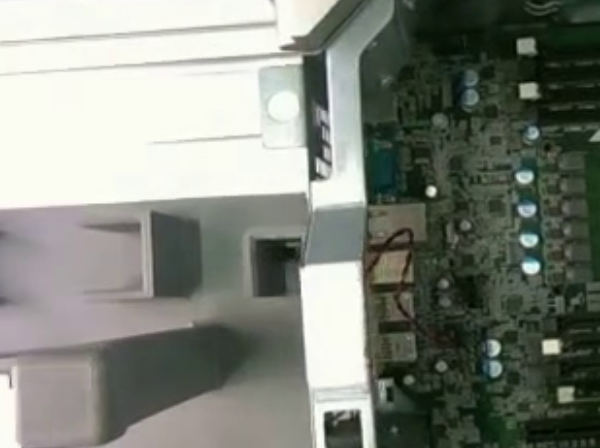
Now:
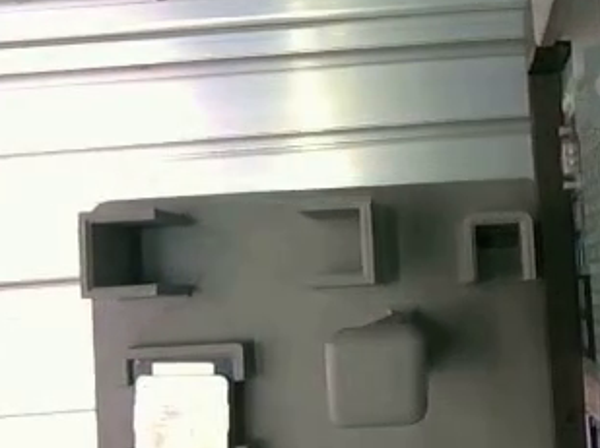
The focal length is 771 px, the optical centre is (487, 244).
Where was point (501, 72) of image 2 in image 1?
hidden
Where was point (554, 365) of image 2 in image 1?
hidden
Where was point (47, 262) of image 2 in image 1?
out of view
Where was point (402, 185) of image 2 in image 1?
[206, 197]
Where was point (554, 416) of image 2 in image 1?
hidden
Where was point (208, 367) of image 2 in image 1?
[2, 380]
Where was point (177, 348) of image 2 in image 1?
out of view
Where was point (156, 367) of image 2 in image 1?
out of view
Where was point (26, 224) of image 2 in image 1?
out of view
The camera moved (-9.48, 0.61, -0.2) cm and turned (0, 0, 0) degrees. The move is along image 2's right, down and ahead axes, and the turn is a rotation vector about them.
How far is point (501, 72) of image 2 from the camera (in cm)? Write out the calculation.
Match in image 1: hidden, so can't triangulate
Depth by eye ≈ 37.9 cm
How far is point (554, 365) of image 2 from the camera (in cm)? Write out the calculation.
Match in image 1: hidden, so can't triangulate
Depth by eye ≈ 36.2 cm
